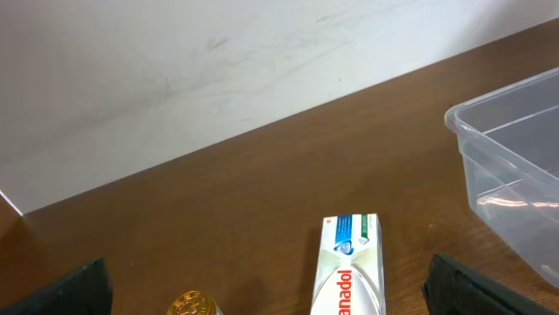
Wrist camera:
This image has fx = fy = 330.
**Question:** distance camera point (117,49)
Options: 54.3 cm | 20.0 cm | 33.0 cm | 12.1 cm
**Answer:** 54.3 cm

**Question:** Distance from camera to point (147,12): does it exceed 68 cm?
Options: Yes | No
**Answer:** No

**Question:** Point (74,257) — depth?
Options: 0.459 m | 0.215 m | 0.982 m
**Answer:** 0.459 m

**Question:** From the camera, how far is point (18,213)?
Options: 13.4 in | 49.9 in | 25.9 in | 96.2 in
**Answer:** 25.9 in

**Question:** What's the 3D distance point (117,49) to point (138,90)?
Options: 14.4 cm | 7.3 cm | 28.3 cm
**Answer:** 7.3 cm

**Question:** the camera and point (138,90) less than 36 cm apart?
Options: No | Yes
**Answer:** No

